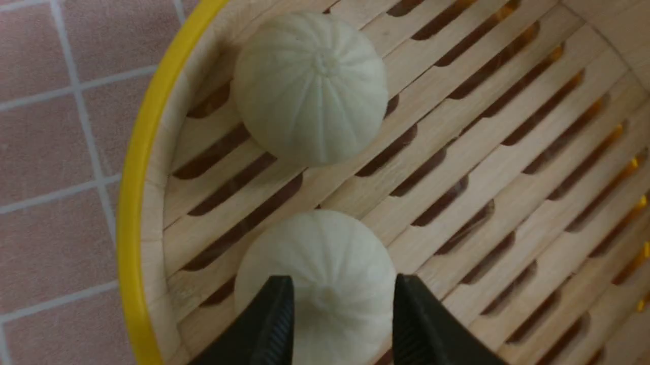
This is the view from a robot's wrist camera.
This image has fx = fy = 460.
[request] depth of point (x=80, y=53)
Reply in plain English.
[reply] I'd estimate 18 centimeters.
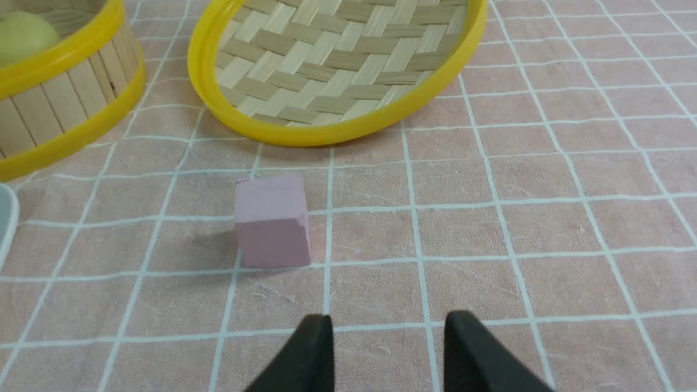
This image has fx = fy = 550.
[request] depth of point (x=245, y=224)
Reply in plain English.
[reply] I'd estimate 27 centimeters.
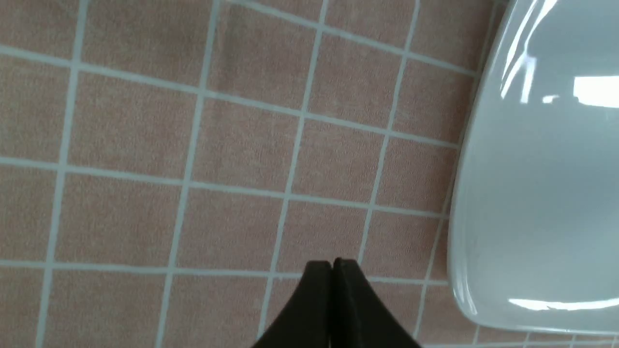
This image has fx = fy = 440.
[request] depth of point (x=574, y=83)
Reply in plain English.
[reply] I'd estimate 25 centimeters.
